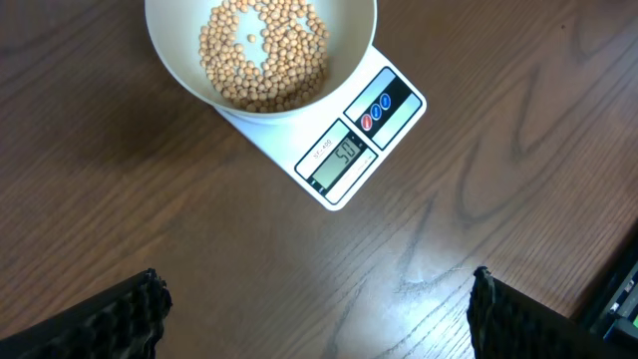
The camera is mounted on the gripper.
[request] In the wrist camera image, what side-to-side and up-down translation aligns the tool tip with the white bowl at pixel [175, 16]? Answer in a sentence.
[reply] Translate 113 mm left and 77 mm up.
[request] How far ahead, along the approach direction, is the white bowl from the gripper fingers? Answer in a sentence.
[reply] That'd be 210 mm.
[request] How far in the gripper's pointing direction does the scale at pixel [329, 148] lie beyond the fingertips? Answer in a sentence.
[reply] That'd be 225 mm.
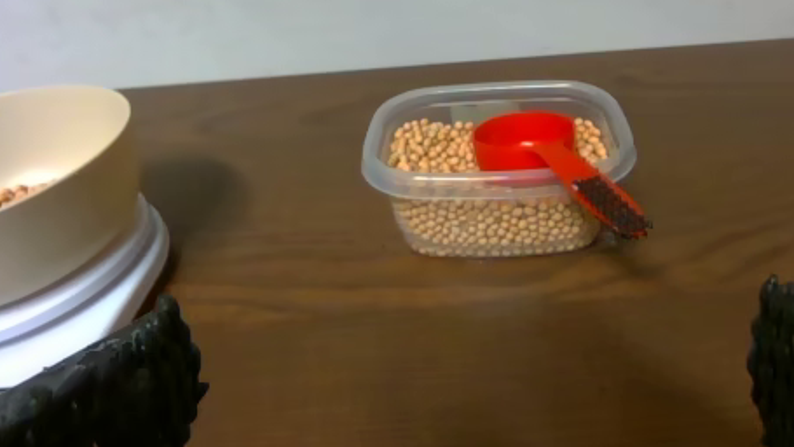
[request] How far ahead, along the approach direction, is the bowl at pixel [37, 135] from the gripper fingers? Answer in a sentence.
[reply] That'd be 270 mm.
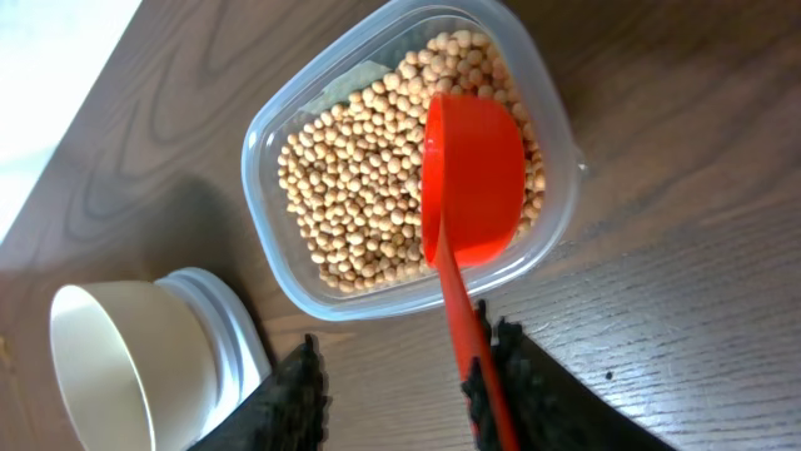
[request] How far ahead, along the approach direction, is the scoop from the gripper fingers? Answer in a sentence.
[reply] That'd be 61 mm.
